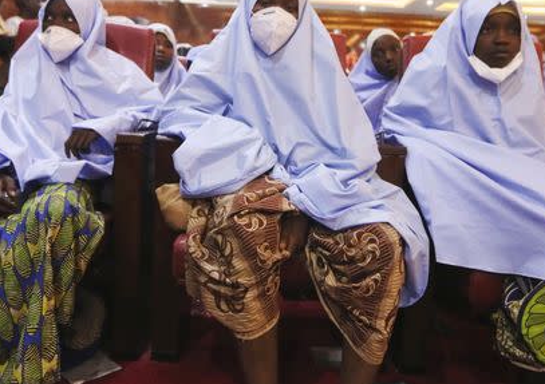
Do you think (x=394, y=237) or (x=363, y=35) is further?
(x=363, y=35)

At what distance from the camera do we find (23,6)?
3755 millimetres

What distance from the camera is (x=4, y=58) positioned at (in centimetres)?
298

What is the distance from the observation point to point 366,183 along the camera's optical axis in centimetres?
136

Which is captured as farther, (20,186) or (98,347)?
(98,347)

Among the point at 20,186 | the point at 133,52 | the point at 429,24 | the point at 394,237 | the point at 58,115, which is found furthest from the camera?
the point at 429,24

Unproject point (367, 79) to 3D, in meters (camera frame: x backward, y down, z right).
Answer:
(-2.80, -0.75, 0.63)

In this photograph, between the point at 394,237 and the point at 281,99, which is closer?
the point at 394,237

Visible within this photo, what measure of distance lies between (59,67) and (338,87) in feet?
3.96

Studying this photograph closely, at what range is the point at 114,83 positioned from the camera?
6.17 feet

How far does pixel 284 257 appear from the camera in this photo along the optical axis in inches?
50.6

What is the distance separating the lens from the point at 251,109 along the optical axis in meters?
1.52

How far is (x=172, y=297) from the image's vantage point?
1.74 metres

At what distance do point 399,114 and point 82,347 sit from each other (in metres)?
1.49

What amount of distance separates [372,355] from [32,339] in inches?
36.3

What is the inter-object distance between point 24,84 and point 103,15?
48 centimetres

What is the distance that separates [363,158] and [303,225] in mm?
288

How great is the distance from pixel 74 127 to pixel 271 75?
0.78m

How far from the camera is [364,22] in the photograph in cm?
1330

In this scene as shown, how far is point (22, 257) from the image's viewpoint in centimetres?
132

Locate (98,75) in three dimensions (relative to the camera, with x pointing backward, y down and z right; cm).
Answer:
(-186, -51, -74)

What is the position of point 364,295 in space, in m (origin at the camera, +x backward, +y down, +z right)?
(-1.23, 0.27, 0.25)

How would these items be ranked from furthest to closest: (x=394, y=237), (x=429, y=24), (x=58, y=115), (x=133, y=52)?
1. (x=429, y=24)
2. (x=133, y=52)
3. (x=58, y=115)
4. (x=394, y=237)
